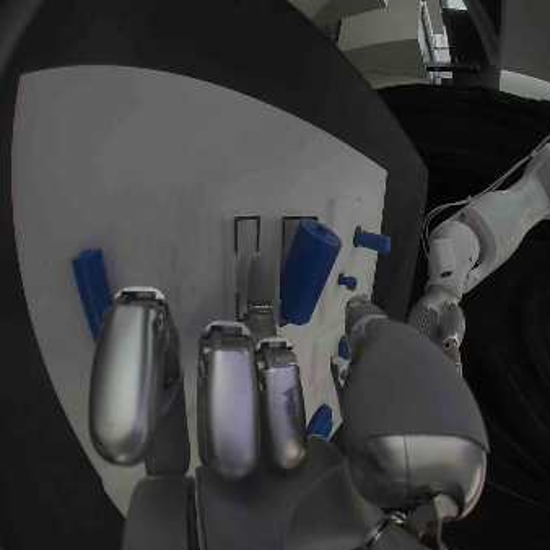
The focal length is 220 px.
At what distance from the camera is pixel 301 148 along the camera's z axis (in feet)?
0.56

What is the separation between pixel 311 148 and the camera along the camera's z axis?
179 mm

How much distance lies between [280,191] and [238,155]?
4.2 centimetres

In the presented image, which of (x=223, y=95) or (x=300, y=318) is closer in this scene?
(x=223, y=95)

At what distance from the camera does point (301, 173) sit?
0.18 m

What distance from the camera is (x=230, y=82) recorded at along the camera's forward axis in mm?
121

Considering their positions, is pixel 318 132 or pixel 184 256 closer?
pixel 184 256

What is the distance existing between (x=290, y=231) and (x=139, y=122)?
0.350ft

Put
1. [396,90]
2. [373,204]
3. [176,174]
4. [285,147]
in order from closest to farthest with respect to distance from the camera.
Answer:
1. [176,174]
2. [285,147]
3. [373,204]
4. [396,90]

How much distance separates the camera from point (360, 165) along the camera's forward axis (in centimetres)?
24.1

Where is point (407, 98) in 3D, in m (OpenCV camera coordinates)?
(0.767, -0.908, 1.052)

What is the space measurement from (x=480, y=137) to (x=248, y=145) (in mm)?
1476

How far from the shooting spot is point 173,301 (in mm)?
120

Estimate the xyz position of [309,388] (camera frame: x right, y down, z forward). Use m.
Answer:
(0.041, 0.110, 0.249)

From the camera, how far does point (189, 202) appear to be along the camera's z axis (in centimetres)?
11.9

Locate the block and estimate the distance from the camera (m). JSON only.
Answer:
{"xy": [305, 267], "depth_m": 0.145}

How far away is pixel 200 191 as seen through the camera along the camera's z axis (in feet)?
0.40

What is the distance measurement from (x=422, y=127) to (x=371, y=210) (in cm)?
122.9
